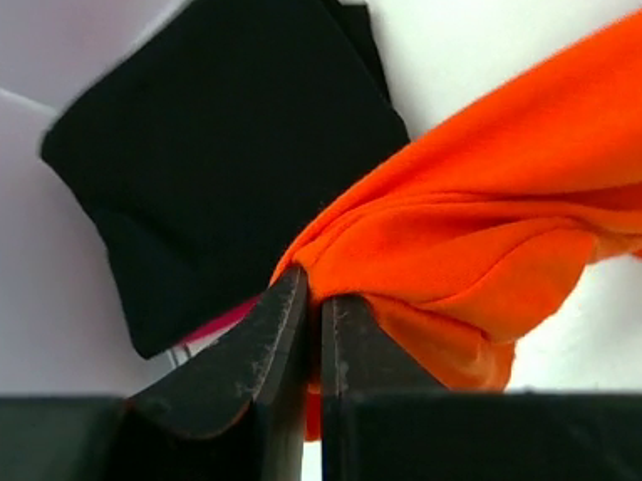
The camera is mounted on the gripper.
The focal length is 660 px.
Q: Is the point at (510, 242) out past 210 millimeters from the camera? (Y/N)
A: N.
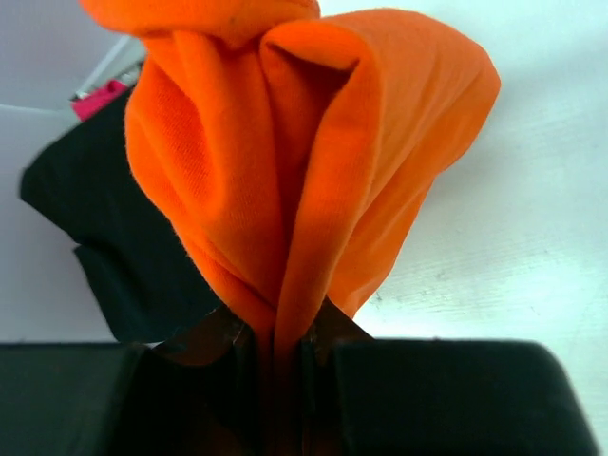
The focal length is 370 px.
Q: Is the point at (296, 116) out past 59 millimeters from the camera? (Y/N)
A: Y.
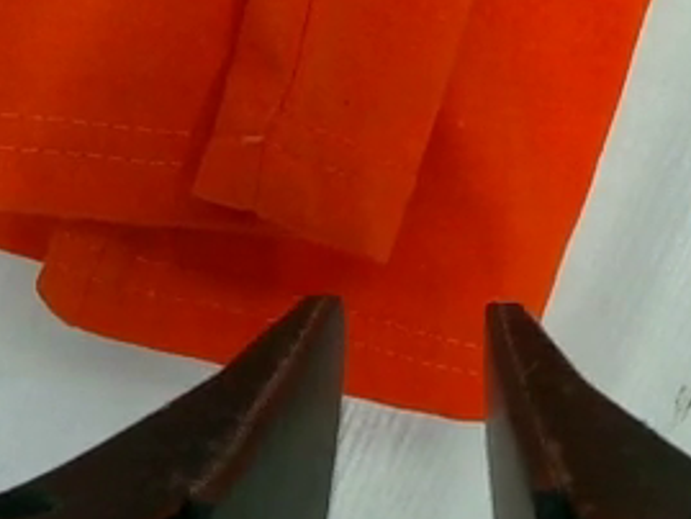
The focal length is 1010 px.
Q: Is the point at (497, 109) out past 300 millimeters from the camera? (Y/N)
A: N.
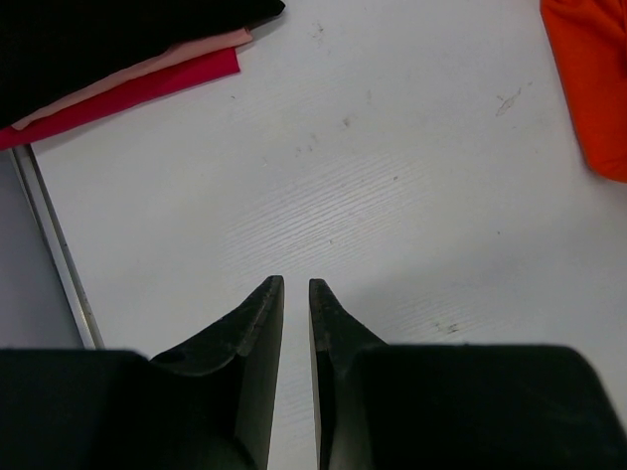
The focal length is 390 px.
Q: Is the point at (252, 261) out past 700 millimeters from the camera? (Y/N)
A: N.
